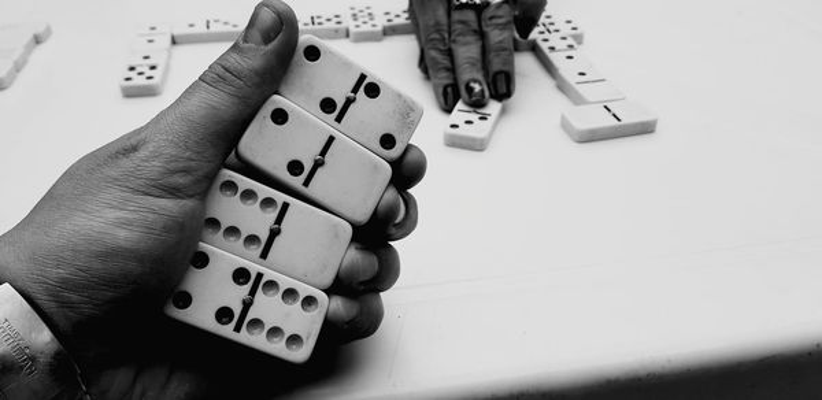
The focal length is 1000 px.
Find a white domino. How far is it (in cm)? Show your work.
Location: (250, 304)
Endpoints: (182, 280), (319, 330)
Size in the image = √((319 − 182)² + (330 − 280)²) = 146 px
Physical size ≈ 4.7 cm
Depth = focal length × physical size / size in the image = 1000 × 4.7 / 146 = 32.2 cm
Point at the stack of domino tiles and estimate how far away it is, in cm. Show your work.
Location: (289, 230)
Endpoints: (229, 337), (360, 69)
Size in the image = √((360 − 229)² + (337 − 69)²) = 298 px
Physical size ≈ 9.9 cm
Depth = focal length × physical size / size in the image = 1000 × 9.9 / 298 = 33.2 cm
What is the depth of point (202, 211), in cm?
32.4
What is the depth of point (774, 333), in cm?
35.5
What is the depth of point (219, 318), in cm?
32.2
